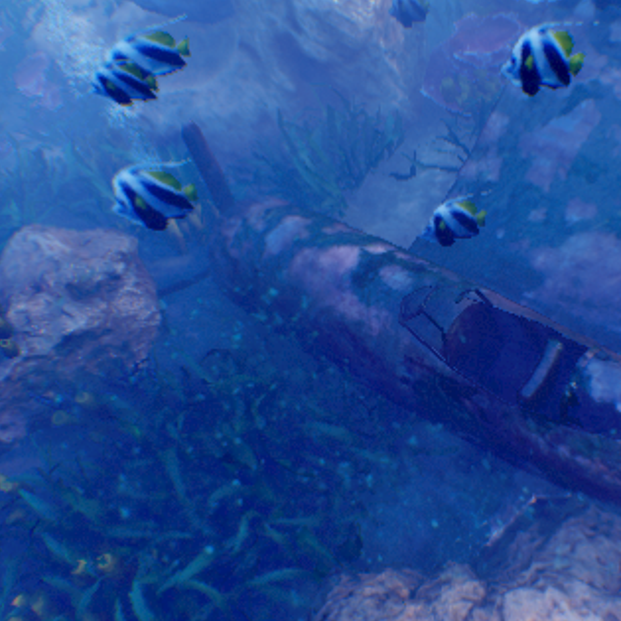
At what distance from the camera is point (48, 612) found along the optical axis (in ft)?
19.4

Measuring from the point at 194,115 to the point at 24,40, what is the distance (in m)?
4.63

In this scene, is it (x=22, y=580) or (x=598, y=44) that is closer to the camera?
(x=22, y=580)

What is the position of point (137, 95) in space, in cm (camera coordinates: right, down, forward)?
(-113, -146, 468)

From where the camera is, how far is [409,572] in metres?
5.13

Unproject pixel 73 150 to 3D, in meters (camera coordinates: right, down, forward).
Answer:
(-3.29, -2.29, 10.05)

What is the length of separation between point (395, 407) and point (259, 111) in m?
5.45

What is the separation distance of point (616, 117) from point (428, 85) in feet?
10.9

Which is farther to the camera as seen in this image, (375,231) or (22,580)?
(375,231)

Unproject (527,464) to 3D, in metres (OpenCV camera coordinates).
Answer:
(1.81, 1.28, 4.96)

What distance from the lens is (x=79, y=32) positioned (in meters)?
12.3

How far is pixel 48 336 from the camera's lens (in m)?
6.94

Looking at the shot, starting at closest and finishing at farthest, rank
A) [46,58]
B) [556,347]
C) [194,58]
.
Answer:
[556,347] < [194,58] < [46,58]

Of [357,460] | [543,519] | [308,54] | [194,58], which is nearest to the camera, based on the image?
[543,519]

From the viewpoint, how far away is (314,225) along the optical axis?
681cm

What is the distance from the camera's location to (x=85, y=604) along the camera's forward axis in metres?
5.85

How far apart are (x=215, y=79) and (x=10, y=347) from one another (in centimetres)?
540

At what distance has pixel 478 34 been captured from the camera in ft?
28.1

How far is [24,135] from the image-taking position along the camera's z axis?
11.9 metres

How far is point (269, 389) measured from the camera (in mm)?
6406

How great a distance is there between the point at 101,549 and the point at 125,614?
78 centimetres

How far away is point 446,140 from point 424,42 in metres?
2.27
